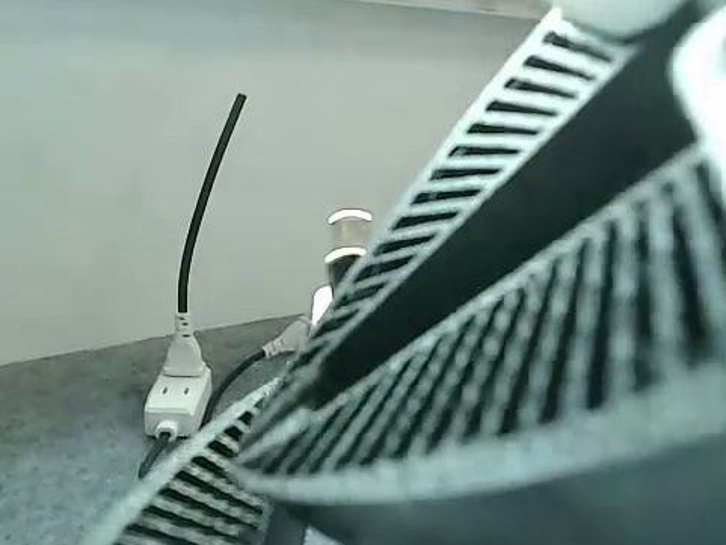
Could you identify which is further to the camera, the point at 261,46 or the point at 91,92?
the point at 261,46

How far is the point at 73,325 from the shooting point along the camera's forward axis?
1.495 ft

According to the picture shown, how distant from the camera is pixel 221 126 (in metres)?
0.46

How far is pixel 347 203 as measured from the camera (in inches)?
20.98

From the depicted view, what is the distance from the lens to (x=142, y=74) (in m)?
0.43

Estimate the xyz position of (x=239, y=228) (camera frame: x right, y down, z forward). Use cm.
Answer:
(-8.9, -3.2, 49.3)

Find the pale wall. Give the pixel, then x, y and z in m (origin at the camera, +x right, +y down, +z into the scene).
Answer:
[36, 159], at (-0.194, -0.068, 0.413)

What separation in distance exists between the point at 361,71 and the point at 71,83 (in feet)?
0.65

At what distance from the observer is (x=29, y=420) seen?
38.4 cm

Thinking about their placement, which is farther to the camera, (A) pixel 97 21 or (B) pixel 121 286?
(B) pixel 121 286

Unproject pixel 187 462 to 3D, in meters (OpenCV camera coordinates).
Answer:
(-0.024, 0.026, 0.095)

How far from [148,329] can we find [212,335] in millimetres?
43

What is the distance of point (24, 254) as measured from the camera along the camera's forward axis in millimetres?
427

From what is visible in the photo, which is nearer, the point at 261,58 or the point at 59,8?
the point at 59,8

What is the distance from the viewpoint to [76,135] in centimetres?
42.0

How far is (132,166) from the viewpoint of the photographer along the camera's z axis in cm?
44.2

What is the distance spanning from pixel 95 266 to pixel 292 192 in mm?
144

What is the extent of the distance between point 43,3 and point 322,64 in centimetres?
17.8
